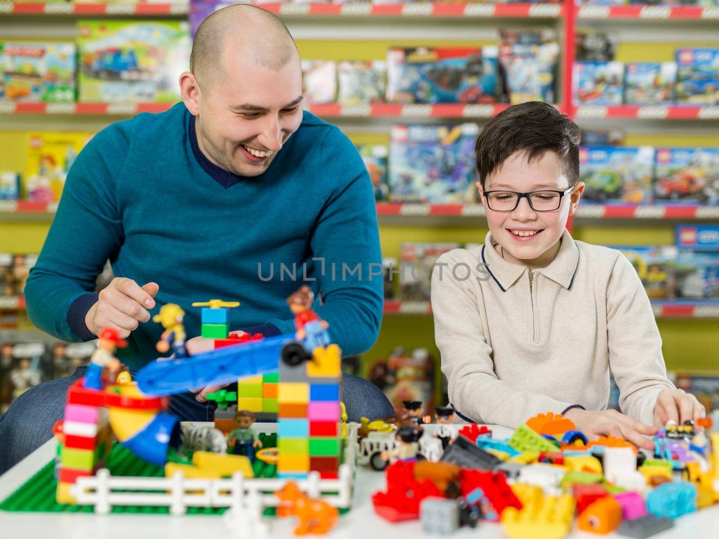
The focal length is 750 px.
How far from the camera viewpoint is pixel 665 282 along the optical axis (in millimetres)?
2873

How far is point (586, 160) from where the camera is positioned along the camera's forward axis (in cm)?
284

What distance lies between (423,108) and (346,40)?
53 centimetres

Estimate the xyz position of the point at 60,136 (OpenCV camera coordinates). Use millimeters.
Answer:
(-1131, -504, 2877)

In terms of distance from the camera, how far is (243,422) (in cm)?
98

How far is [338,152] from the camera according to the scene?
5.40 ft

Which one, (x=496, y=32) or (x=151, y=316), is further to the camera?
(x=496, y=32)

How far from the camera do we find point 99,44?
9.23ft

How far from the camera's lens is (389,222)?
3.12m

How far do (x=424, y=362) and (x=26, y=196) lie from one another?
1.68 meters

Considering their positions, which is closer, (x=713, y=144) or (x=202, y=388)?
(x=202, y=388)

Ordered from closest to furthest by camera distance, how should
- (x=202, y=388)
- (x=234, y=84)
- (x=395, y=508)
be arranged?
1. (x=395, y=508)
2. (x=202, y=388)
3. (x=234, y=84)

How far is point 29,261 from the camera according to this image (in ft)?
9.41

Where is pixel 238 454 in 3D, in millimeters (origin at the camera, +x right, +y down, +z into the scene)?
(-153, 233, 953)

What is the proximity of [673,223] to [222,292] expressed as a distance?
7.26ft

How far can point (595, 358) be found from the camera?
1.46 m

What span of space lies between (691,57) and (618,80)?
31 centimetres

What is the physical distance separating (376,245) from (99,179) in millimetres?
600

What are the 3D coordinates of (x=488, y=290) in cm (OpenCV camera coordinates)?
(26, 4, 150)

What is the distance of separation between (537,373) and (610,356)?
5.8 inches

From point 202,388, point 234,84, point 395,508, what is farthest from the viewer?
point 234,84

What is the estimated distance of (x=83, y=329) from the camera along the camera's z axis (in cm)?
139

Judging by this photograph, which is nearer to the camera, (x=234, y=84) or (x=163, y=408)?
(x=163, y=408)
